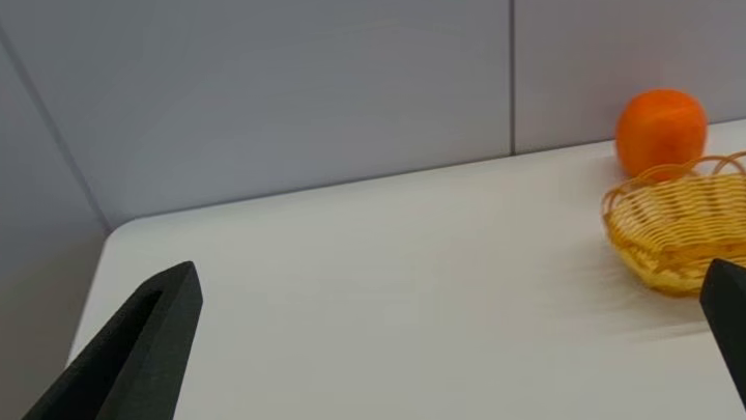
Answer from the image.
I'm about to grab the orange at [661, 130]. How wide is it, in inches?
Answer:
Around 2.9 inches across.
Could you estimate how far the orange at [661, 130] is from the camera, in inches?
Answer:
Looks like 21.3 inches.
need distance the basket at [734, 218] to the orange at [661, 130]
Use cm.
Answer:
9.2 centimeters or so.
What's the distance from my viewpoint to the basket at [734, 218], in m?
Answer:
Around 0.516 meters.
